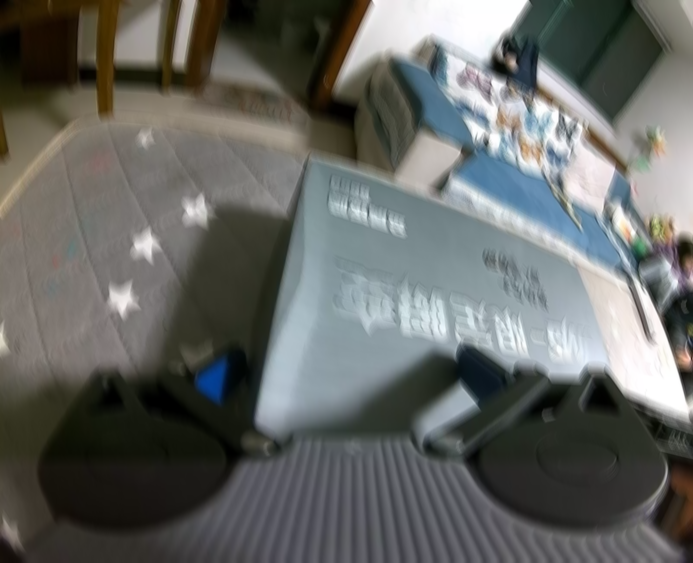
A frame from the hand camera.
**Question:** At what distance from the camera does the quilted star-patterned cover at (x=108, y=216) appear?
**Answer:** 0.204 m

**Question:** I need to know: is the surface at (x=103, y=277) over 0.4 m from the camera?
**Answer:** no

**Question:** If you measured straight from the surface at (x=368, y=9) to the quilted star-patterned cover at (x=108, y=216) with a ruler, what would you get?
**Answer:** 1.719 m

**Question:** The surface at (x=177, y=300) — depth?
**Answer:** 0.191 m

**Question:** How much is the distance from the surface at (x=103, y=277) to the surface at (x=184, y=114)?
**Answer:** 1.651 m

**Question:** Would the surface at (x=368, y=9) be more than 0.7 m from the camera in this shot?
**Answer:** yes

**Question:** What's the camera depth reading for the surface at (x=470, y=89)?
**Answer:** 1.397 m

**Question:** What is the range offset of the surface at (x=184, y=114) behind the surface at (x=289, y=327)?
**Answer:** 1.282 m

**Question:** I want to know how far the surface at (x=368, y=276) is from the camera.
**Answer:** 0.169 m

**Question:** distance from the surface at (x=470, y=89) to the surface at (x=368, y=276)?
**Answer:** 1.660 m

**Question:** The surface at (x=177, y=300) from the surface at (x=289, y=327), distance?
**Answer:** 0.105 m

